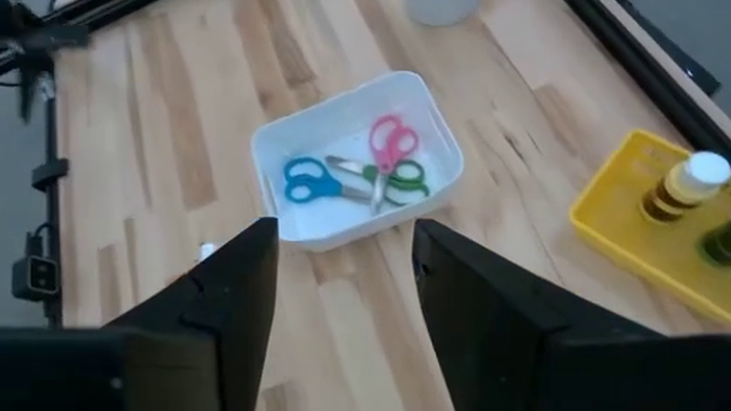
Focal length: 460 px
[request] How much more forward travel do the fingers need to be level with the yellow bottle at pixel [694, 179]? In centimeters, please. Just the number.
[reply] 23.1
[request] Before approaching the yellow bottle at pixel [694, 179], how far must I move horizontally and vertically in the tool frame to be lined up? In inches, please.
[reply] right by 11.5; down by 3.3
